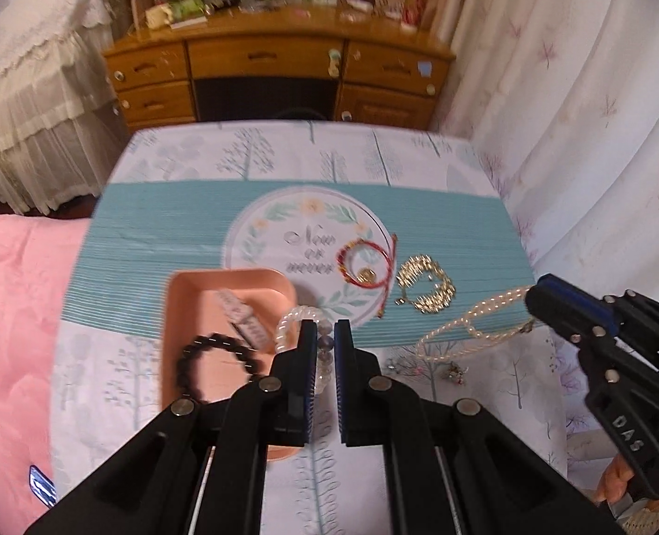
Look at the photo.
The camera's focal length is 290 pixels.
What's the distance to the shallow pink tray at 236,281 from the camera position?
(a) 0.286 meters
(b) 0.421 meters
a
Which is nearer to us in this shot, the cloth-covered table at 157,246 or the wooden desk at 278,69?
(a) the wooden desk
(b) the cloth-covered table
b
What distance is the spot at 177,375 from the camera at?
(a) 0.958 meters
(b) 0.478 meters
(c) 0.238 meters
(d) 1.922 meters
c
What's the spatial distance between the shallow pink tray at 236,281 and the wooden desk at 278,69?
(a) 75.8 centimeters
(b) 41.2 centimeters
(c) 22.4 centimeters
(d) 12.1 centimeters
a
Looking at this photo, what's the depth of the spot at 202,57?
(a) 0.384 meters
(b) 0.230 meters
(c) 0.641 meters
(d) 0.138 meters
c
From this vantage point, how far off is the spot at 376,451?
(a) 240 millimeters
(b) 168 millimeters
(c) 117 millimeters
a
